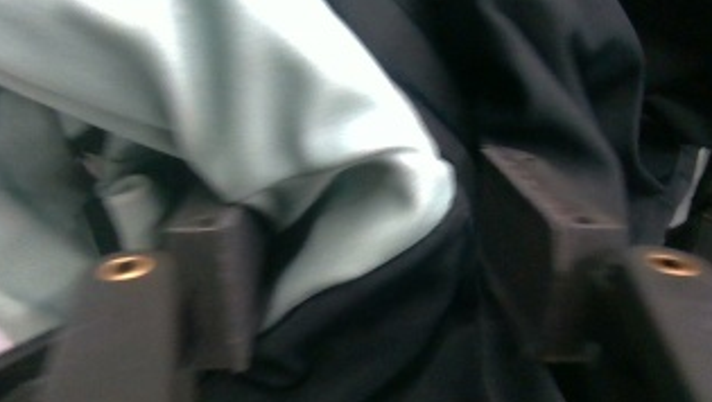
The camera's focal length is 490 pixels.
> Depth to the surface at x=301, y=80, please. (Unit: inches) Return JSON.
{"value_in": 3.8}
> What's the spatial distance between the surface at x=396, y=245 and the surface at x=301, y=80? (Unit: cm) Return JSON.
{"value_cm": 3.8}
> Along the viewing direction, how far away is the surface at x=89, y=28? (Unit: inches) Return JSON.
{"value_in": 3.6}
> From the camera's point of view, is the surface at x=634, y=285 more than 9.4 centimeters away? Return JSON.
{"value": false}
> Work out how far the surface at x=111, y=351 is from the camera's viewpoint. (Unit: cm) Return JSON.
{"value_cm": 6.0}
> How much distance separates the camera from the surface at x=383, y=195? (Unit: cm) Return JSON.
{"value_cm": 10.2}
